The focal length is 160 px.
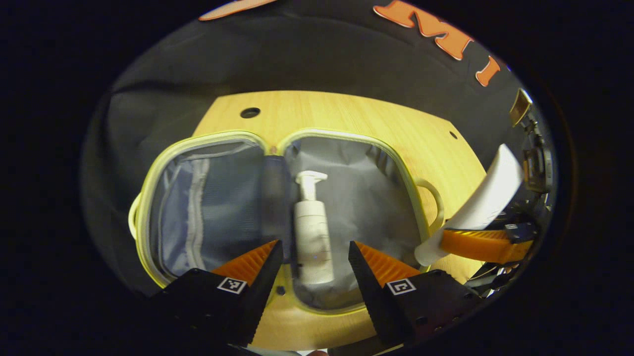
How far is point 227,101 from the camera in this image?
1.294 feet

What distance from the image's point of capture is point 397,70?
0.363m

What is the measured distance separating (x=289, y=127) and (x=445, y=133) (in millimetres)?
689

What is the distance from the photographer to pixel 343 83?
17.69 inches

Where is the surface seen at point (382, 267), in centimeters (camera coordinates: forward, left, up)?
(8.9, -4.7, -7.0)

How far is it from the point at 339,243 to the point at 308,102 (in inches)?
17.28

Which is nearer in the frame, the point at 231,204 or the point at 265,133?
the point at 231,204

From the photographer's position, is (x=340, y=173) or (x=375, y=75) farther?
(x=375, y=75)

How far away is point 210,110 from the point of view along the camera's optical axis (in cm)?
36.2

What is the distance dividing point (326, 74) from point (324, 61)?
2.37 inches

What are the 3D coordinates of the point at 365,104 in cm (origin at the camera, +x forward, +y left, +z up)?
(48.0, -17.3, 30.2)

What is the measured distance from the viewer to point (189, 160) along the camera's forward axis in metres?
0.209

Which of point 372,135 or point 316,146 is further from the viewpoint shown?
point 372,135

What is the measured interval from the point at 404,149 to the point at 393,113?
21.8 cm

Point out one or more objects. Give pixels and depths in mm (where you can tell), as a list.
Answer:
- pump bottle (313, 232)
- suitcase (342, 148): 270 mm
- desk (346, 111): 430 mm

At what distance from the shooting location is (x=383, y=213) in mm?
235

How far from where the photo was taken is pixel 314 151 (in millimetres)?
271

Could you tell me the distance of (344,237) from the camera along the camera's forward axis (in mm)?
212
